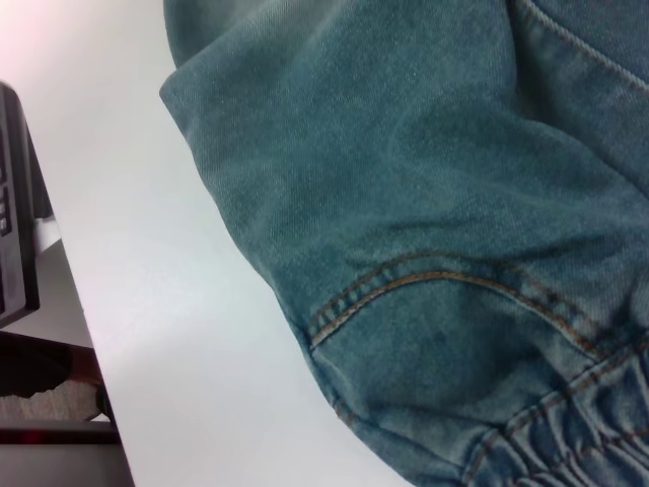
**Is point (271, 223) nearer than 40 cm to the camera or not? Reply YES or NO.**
YES

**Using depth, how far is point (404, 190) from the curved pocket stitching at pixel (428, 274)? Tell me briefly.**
Roughly 3.3 cm in a straight line.

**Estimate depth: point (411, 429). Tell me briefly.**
The depth is 20.5 cm.

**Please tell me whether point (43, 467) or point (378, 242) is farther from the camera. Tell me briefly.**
Point (43, 467) is more distant.

